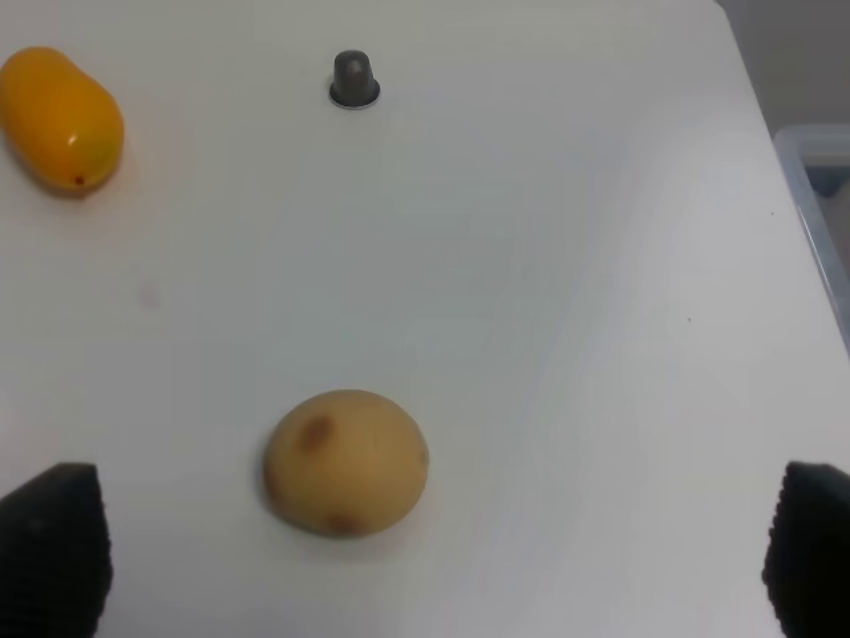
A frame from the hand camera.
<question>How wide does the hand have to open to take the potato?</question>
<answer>7.6 centimeters</answer>
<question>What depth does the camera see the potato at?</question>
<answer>34.8 centimeters</answer>
